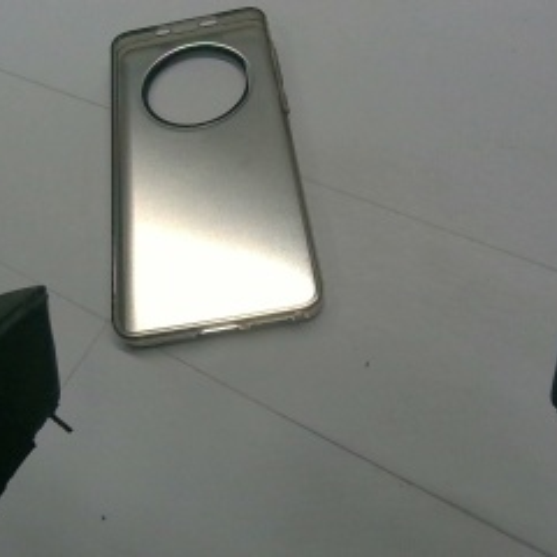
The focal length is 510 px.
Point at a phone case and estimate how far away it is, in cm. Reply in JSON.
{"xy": [214, 251], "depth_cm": 20.7}
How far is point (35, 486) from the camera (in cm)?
17.4
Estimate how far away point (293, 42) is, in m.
0.258
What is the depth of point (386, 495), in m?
0.160
